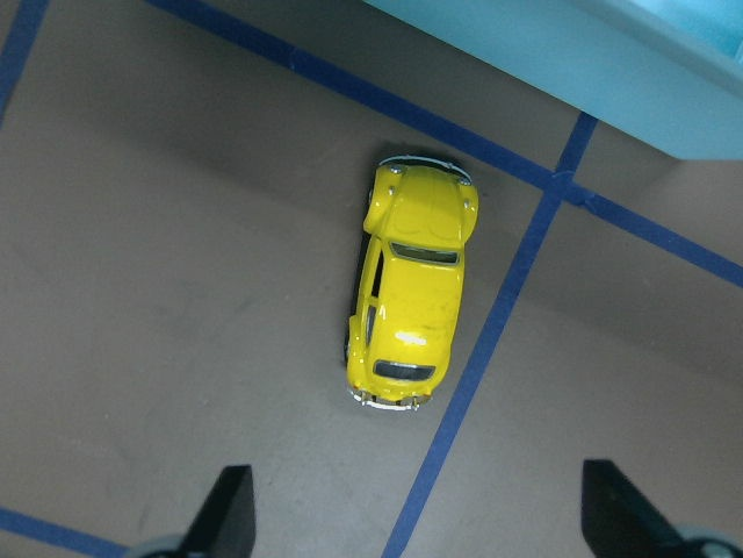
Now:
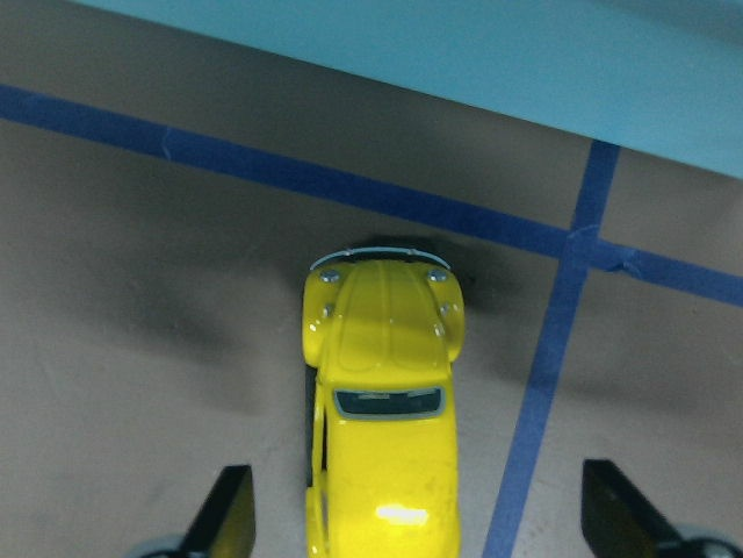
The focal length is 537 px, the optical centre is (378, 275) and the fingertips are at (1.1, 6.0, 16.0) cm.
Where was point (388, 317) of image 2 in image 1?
[431, 202]
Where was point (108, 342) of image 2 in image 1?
[228, 192]
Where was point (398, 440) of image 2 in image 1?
[427, 276]
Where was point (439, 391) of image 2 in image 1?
[456, 254]
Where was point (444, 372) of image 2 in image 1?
[460, 244]
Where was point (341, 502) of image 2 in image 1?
[387, 309]
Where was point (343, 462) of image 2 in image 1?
[392, 283]
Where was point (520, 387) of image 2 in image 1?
[502, 275]
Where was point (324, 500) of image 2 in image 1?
[371, 313]
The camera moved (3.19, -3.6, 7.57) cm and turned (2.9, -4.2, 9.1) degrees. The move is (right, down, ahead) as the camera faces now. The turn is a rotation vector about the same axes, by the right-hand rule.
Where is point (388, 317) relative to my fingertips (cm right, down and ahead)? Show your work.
In image 1: (431, 202)
Lens distortion: small
With the camera's turn undone = (431, 202) rotated by (-2.9, 4.2, -9.1) degrees = (460, 218)
Shift in y = 218 - 317 = -99 px
Pixels from centre = 218 - 275 = -57 px
Depth = (focal length * move down - pixels from centre * move ahead) / shift = (537 * (-3.6) - (-57) * 7.57) / (-99) = (-1933.2 - (-431.49)) / (-99) = -1501.71 / (-99) = 15.2 cm
Right of the camera = (x - centre x) * depth / focal length = (388 - 378) * 15.2 / 537 = 0.3 cm
Down from the camera = (y - centre y) * depth / focal length = (317 - 275) * 15.2 / 537 = 1.2 cm
Offset = (right, down, depth) - fingertips = (0.3, 1.2, 15.2) - (1.1, 6.0, 16.0) = (-0.8, -4.8, -0.8) cm
Is that point where the fingertips would close? no
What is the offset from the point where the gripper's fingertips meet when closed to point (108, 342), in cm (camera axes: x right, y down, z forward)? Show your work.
In image 1: (228, 192)
Lens distortion: small
With the camera's turn undone = (228, 192) rotated by (-2.9, 4.2, -9.1) degrees = (261, 242)
Shift in x = 261 - 108 = 153 px
Pixels from centre = 261 - 378 = -117 px
Depth = (focal length * move right - pixels from centre * move ahead) / shift = (537 * 3.19 - (-117) * 7.57) / 153 = (1713.03 - (-885.69)) / 153 = 2598.72 / 153 = 17.0 cm
Right of the camera = (x - centre x) * depth / focal length = (108 - 378) * 17.0 / 537 = -8.5 cm
Down from the camera = (y - centre y) * depth / focal length = (342 - 275) * 17.0 / 537 = 2.1 cm
Offset = (right, down, depth) - fingertips = (-8.5, 2.1, 17.0) - (1.1, 6.0, 16.0) = (-9.6, -3.9, 1.0) cm
Is that point where the fingertips would close? no
